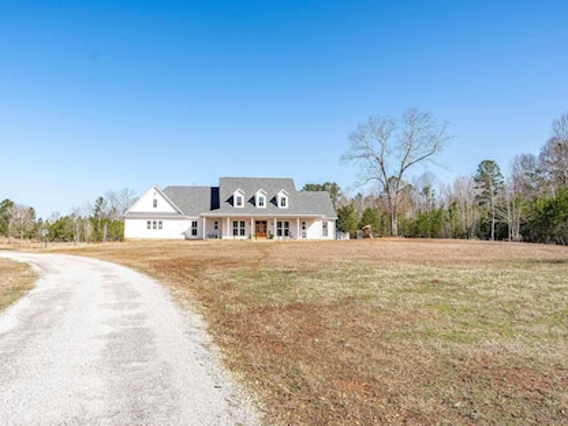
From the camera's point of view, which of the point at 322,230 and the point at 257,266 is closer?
the point at 257,266

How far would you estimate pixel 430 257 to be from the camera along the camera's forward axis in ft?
71.7

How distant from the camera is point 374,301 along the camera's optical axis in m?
10.6

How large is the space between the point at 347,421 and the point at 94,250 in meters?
29.5

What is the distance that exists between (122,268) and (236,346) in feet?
42.9

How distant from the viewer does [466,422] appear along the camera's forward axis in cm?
443

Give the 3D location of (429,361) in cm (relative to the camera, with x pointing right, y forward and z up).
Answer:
(204, 626, -212)

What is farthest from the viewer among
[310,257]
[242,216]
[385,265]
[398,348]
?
[242,216]

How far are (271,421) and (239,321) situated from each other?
4615 mm

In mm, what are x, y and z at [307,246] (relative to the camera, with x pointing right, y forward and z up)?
(1626, 30990, -2455)

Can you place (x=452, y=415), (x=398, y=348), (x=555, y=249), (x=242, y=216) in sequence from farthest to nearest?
(x=242, y=216) → (x=555, y=249) → (x=398, y=348) → (x=452, y=415)

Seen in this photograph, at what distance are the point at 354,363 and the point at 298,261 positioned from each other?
45.9ft

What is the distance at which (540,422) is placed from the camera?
4.44 metres

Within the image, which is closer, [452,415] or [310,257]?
[452,415]

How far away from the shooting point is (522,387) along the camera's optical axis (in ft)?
17.4

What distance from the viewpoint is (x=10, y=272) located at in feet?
53.2

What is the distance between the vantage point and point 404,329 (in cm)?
801

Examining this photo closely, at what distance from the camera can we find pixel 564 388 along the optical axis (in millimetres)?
5272

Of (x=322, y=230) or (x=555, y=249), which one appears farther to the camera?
(x=322, y=230)

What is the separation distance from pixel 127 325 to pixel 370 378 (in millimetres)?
4998

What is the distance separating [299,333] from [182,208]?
36.4m

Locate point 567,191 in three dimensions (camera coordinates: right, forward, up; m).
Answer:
(24.02, 38.44, 1.83)

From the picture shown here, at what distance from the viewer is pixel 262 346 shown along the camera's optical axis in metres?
7.14
